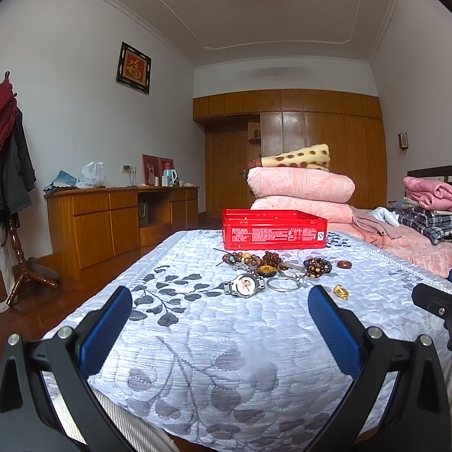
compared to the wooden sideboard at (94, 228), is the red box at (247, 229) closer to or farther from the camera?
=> closer
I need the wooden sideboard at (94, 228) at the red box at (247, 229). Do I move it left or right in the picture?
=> right
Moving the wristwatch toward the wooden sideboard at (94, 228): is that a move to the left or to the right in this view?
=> left
